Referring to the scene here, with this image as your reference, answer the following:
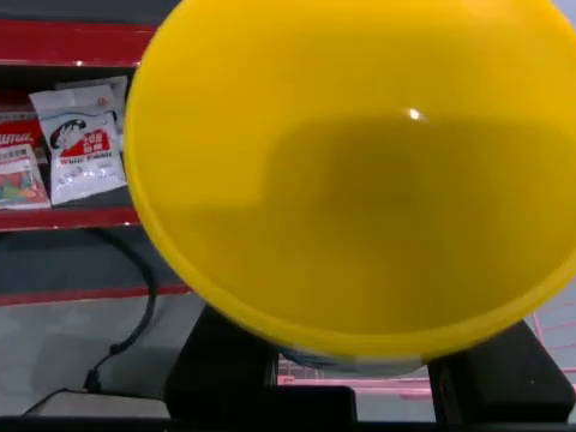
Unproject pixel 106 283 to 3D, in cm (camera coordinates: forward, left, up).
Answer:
(108.6, 48.3, -18.3)

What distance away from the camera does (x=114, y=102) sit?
2.570 feet

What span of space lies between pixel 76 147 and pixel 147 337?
1.984 ft

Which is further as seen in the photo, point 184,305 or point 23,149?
point 184,305

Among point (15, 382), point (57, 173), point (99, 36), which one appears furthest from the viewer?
point (15, 382)

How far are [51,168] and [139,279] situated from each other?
0.43m

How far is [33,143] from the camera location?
0.75 metres

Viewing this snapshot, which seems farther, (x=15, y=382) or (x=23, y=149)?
(x=15, y=382)

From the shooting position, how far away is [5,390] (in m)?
1.08

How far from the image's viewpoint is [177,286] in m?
1.11

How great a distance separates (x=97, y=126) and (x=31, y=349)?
2.368ft

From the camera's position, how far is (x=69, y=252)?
110.5cm

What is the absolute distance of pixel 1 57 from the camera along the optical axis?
0.39 m

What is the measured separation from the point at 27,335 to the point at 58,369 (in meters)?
0.13

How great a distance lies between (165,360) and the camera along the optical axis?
1.11 m

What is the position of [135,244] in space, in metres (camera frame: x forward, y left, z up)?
(1.118, 0.419, -0.080)

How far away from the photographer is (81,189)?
2.440 ft

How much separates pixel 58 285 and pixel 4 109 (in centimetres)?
49.0

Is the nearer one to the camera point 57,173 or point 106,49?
point 106,49

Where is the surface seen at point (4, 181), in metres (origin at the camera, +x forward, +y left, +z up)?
(0.735, 0.504, 0.061)

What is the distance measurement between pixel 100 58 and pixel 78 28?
0.098ft

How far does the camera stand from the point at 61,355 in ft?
3.64

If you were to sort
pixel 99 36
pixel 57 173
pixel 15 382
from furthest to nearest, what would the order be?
1. pixel 15 382
2. pixel 57 173
3. pixel 99 36
